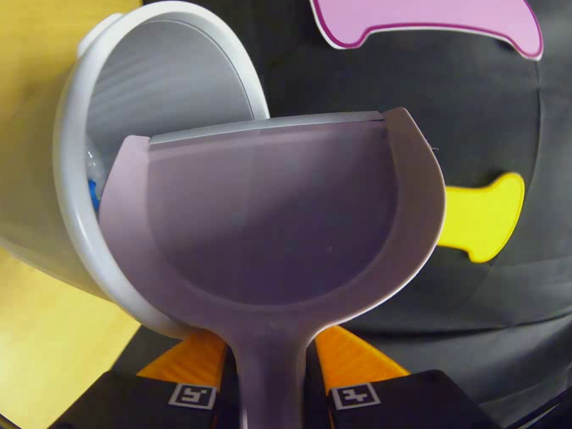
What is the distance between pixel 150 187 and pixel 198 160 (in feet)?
0.136

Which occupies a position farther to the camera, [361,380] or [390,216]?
[390,216]

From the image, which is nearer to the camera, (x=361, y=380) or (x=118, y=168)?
(x=361, y=380)

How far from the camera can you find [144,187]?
6.68 inches

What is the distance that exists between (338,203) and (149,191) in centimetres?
12.9

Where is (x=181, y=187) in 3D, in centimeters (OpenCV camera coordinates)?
(-7.1, -2.1, 17.2)

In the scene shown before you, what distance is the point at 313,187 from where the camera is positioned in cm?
16.9

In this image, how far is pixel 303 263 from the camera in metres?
0.159

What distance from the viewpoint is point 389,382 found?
67 mm

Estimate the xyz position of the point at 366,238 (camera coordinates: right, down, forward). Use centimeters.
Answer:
(5.0, 1.7, 16.1)

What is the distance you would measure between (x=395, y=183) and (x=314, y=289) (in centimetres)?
9.3

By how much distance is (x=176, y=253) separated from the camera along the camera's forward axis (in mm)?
164

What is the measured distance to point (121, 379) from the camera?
63 mm

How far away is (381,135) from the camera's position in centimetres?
16.9

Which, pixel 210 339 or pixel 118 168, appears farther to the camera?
pixel 118 168

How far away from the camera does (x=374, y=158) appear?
16.9cm

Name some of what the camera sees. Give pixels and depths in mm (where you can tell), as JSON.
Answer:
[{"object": "black cloth wall", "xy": [474, 114]}, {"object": "white garbage bin", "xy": [153, 83]}, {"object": "lilac dustpan", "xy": [271, 226], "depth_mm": 165}]

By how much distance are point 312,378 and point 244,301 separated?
79 millimetres
